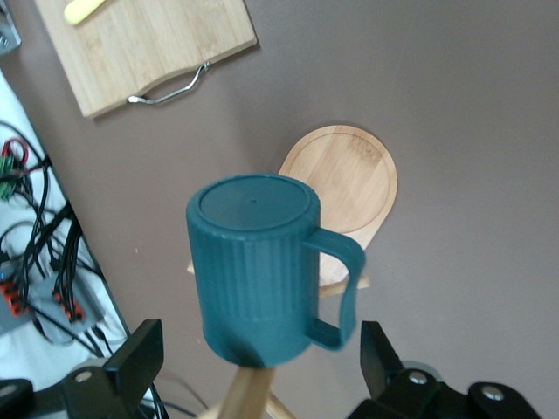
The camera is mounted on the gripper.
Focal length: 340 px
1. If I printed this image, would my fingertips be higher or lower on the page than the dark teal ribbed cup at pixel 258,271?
lower
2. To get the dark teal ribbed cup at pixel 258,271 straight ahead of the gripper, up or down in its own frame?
up
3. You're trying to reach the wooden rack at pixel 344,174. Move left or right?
right
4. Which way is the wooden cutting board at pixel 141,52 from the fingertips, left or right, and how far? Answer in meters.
left: 0.160
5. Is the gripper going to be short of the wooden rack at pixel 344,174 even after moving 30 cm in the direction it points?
no
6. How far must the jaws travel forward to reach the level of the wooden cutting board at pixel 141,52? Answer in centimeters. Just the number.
26.2
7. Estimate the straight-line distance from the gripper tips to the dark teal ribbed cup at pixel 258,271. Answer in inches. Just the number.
1.3
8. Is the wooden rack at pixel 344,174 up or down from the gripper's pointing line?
up
